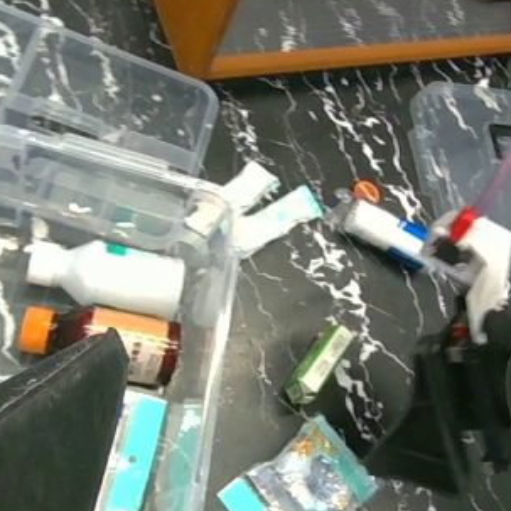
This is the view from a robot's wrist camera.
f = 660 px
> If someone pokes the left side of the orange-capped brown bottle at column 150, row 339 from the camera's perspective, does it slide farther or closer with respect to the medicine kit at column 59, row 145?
Farther
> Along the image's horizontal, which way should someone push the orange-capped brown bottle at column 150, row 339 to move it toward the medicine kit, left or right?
Left
